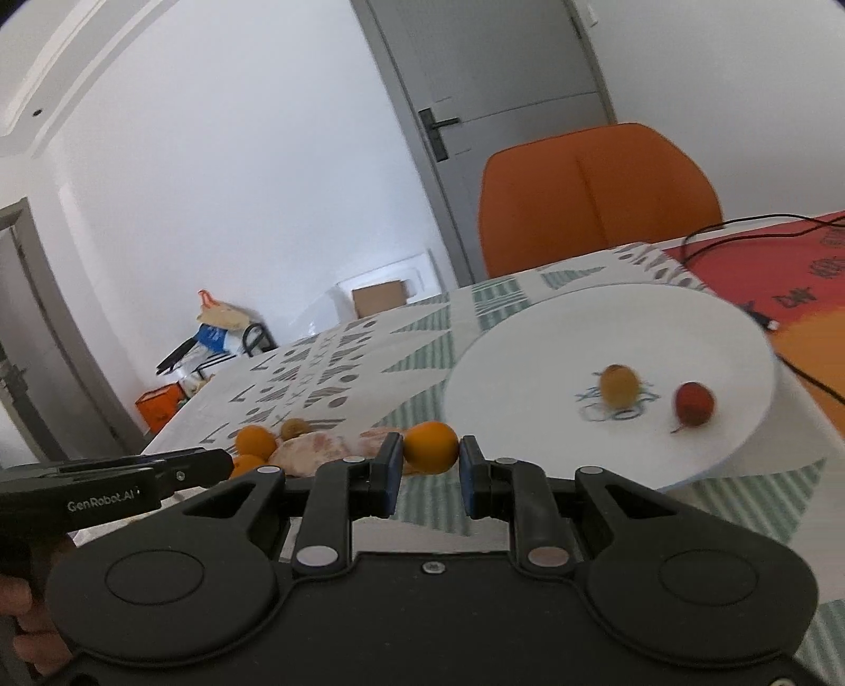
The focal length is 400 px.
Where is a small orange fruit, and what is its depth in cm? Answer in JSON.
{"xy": [432, 441], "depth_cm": 12.7}
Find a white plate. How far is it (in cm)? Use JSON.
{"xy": [523, 391], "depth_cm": 26.4}
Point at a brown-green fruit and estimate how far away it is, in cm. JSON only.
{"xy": [617, 384], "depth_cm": 21.4}
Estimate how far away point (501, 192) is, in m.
0.666
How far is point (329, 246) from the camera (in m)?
1.717
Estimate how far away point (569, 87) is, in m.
1.303
